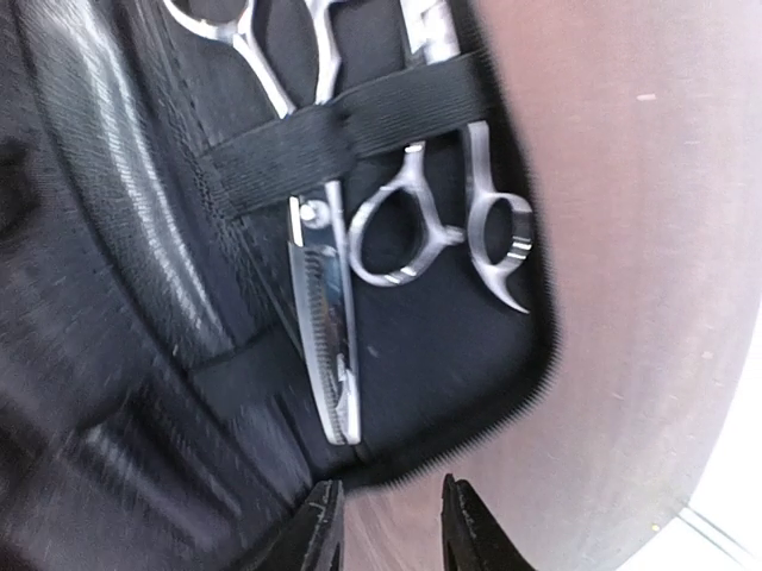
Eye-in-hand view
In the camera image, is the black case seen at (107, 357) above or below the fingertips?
above
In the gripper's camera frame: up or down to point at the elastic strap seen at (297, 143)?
up
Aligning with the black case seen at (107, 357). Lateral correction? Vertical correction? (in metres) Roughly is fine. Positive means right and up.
-0.07, 0.04
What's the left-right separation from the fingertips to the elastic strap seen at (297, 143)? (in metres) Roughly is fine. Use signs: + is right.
-0.02
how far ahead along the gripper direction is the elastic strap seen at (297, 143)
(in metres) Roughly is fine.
0.03
